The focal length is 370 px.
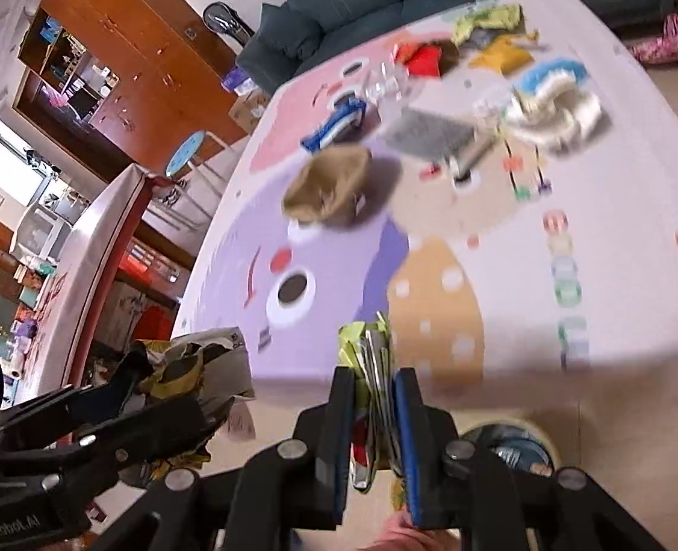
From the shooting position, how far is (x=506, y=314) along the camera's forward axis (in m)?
0.24

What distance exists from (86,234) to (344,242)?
1.23 meters

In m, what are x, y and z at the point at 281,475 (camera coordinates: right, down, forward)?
(-0.013, 0.043, 0.071)

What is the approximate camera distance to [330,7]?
165.3 cm

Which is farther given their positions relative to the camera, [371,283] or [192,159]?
[192,159]

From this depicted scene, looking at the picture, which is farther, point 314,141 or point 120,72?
point 120,72

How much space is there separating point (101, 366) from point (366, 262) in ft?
4.88

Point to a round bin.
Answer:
[511,445]

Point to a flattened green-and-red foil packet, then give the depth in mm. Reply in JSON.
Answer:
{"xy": [370, 361], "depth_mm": 126}

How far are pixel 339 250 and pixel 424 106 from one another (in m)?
0.22

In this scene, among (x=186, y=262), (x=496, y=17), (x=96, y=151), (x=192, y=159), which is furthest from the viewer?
(x=96, y=151)

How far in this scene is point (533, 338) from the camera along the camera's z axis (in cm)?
22.3

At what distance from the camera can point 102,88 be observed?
2.37 m

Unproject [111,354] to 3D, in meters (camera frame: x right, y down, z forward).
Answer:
(-1.136, 0.381, 1.542)

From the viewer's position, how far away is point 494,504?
0.188 feet

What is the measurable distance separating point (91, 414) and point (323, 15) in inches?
85.29

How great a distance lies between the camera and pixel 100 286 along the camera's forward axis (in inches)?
40.47

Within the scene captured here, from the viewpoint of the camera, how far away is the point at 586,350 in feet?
0.65

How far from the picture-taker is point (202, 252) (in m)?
0.57
